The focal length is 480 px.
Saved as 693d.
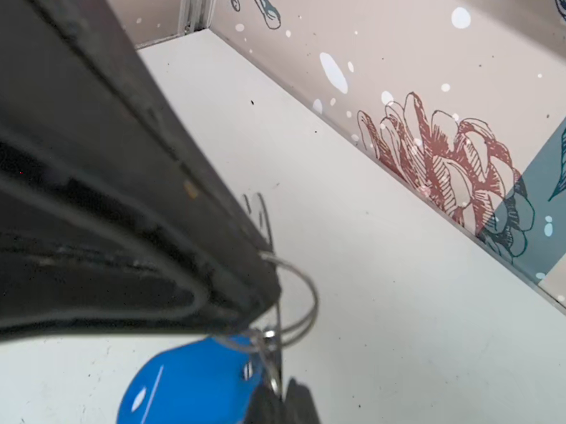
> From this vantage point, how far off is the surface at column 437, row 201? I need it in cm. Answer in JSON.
{"estimate_cm": 67.1}
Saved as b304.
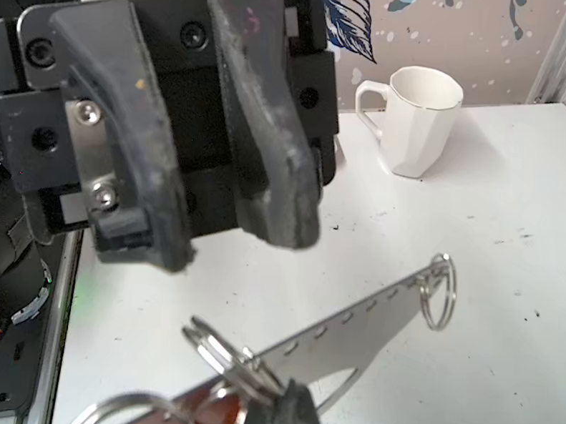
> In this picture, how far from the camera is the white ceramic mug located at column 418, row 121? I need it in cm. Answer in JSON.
{"estimate_cm": 53.8}
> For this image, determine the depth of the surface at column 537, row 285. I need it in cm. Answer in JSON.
{"estimate_cm": 52.1}
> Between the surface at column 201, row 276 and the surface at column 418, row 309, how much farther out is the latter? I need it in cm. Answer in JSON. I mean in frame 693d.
{"estimate_cm": 45.1}
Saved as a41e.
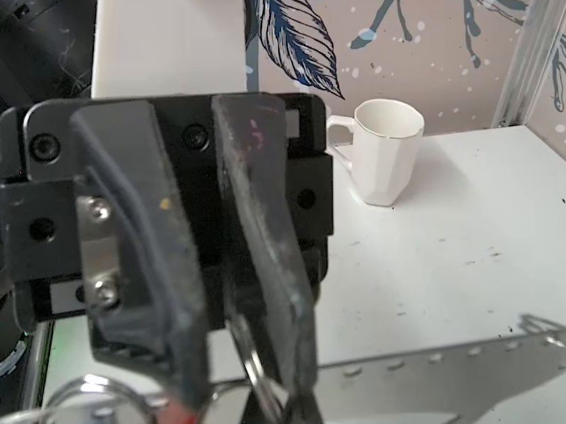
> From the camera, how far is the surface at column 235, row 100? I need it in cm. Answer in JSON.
{"estimate_cm": 13.4}
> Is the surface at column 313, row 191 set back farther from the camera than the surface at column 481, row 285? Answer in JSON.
{"estimate": false}
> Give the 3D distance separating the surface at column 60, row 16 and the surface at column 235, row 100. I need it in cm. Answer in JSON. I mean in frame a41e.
{"estimate_cm": 10.7}
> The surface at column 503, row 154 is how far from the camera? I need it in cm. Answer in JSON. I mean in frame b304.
{"estimate_cm": 65.9}
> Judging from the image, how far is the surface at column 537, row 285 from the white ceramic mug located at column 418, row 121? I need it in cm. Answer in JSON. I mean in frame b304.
{"estimate_cm": 20.1}
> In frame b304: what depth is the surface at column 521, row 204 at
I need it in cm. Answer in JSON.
{"estimate_cm": 59.8}
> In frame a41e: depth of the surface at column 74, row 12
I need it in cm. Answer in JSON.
{"estimate_cm": 19.3}
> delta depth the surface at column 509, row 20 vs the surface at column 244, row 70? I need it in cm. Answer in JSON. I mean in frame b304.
{"estimate_cm": 61.6}
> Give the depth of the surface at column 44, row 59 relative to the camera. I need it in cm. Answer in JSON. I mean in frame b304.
{"estimate_cm": 12.4}
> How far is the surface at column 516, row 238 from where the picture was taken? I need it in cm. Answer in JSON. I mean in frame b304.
{"estimate_cm": 56.2}
